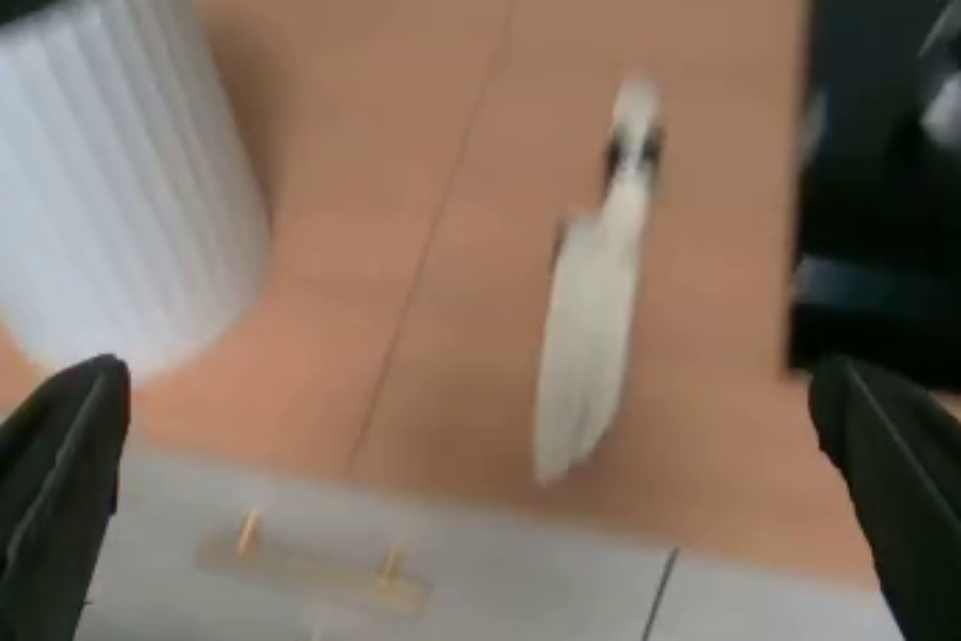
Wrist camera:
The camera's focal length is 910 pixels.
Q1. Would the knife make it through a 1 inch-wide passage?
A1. Nope

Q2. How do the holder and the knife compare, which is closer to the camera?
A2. holder

